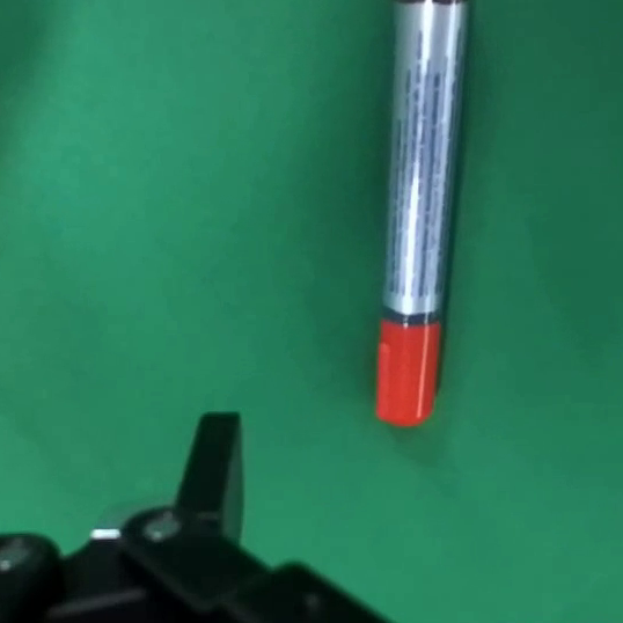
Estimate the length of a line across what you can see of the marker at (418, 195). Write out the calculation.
Physical size ≈ 1.6 cm
Endpoints: (391, 194), (451, 197)
Size in the image = √((451 - 391)² + (197 - 194)²) = 60 px
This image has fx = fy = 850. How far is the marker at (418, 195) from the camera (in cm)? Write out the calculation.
Depth = focal length · physical size / size in the image = 850 · 1.6 / 60 = 22.7 cm
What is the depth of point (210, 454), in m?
0.138
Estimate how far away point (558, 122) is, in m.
0.238
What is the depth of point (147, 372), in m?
0.275
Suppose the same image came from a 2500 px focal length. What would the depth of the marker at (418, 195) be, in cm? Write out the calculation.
Depth = focal length · physical size / size in the image = 2500 · 1.6 / 60 = 66.7 cm
